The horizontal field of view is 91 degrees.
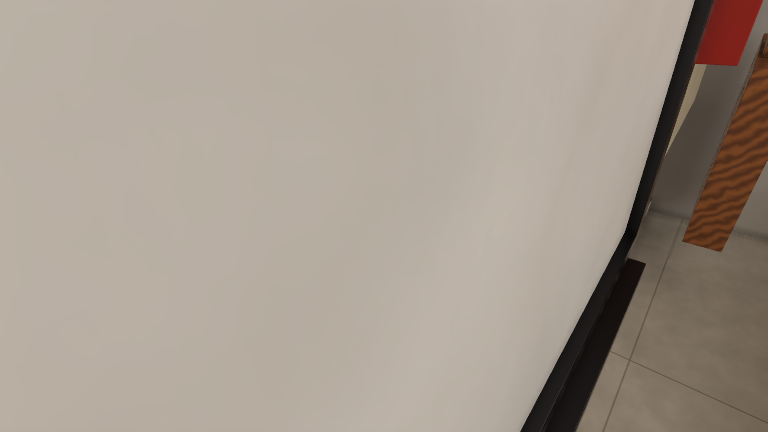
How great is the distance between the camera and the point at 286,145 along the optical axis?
0.267 ft

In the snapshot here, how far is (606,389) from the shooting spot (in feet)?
4.411

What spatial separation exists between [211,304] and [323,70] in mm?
55

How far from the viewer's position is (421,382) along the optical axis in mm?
178

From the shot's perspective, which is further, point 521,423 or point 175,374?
point 521,423

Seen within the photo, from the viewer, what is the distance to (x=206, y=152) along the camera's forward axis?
6.9 cm

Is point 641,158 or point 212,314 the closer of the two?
point 212,314

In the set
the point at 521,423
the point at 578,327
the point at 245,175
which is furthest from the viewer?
the point at 578,327

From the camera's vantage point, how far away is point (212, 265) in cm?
7.6

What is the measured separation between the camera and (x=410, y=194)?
12.4 cm

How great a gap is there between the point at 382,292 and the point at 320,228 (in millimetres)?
42

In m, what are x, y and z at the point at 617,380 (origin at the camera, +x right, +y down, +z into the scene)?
(0.838, 0.591, 1.366)

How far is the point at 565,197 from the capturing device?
0.286 meters

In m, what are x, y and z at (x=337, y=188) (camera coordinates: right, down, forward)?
(-0.012, -0.007, 0.097)

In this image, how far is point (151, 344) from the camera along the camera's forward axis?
7.2cm

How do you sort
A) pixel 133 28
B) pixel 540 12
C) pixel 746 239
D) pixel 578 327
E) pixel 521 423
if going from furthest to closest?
1. pixel 746 239
2. pixel 578 327
3. pixel 521 423
4. pixel 540 12
5. pixel 133 28

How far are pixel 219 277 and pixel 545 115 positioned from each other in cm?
18.1

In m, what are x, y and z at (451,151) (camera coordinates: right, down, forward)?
(0.024, -0.023, 0.136)

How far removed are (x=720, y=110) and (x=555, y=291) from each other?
1.974 meters

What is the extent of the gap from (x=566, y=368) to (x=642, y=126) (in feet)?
1.102

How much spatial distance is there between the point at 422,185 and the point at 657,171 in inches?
27.11

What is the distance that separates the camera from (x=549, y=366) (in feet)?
1.611

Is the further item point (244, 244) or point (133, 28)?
point (244, 244)
